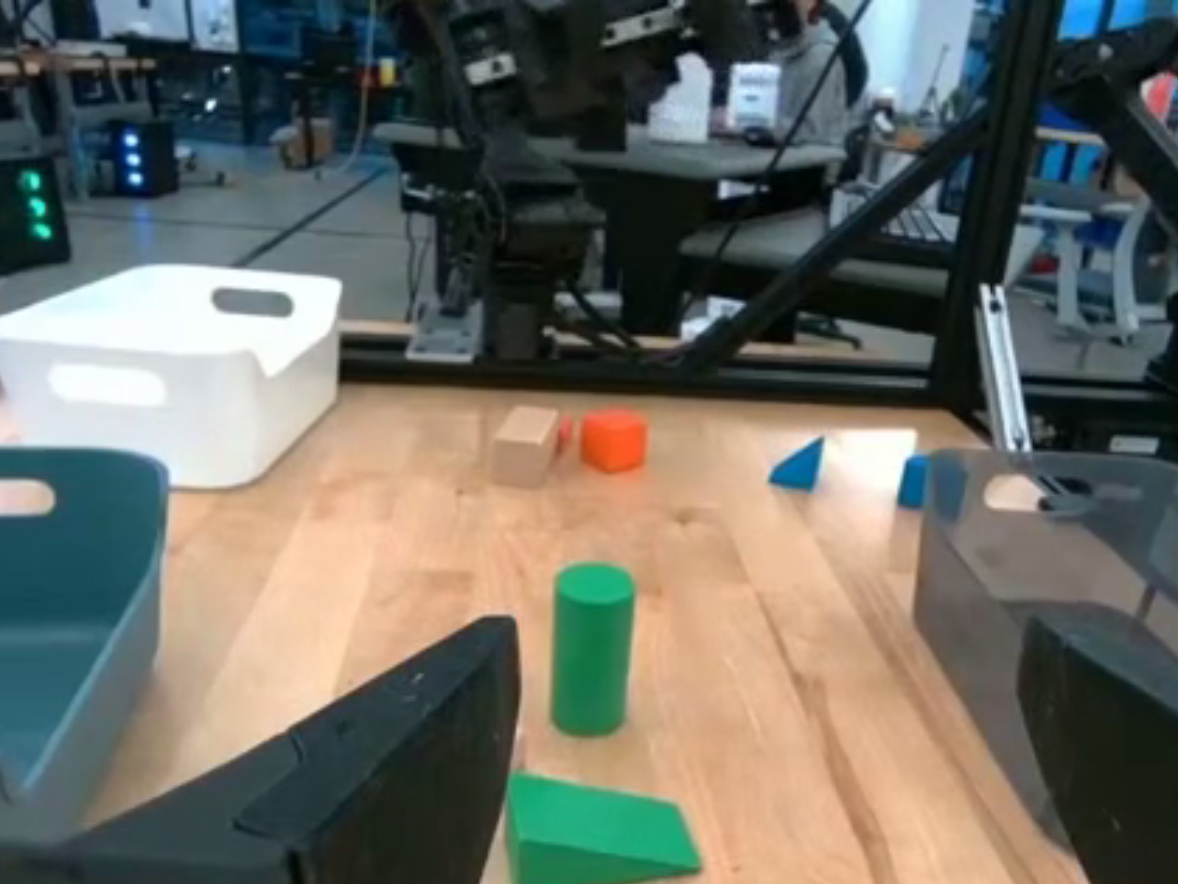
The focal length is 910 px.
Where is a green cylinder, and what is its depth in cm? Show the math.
Position in the image: (593, 646)
Endpoints: (589, 734), (595, 563)
Apparent size = sqrt((595 - 589)^2 + (734 - 563)^2) = 171 px
Actual size ≈ 6.5 cm
Depth = focal length * actual size / apparent size = 910 * 6.5 / 171 = 34.6 cm
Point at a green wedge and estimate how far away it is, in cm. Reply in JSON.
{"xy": [596, 826], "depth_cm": 28.3}
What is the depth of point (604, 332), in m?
0.783
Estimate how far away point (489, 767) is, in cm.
9.4
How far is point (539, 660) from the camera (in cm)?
38.7
